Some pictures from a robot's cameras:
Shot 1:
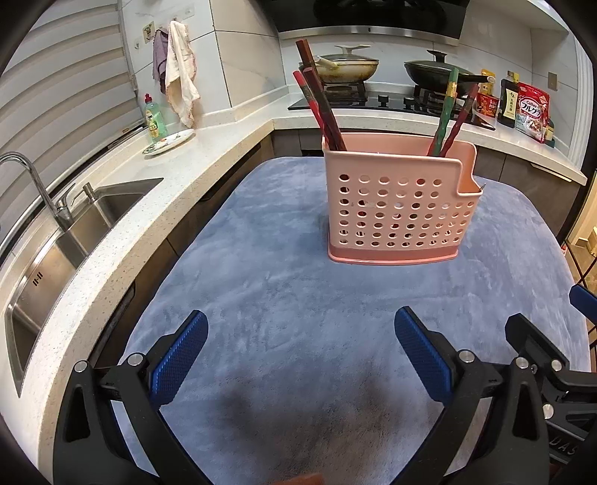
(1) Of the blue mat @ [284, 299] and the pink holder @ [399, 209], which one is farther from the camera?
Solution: the blue mat
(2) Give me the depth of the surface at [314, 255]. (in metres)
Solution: about 0.297 metres
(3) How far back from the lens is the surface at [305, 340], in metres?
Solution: about 0.217 metres
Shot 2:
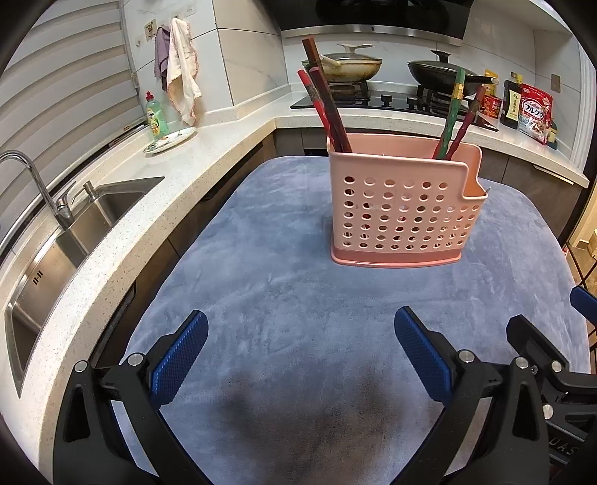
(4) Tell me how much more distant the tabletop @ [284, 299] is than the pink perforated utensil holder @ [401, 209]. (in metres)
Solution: about 0.041 metres
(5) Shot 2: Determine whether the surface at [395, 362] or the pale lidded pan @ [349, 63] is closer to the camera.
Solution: the surface at [395, 362]
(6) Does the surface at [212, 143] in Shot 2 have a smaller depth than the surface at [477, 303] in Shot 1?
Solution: no
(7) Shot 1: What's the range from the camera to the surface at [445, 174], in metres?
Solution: about 0.180 metres
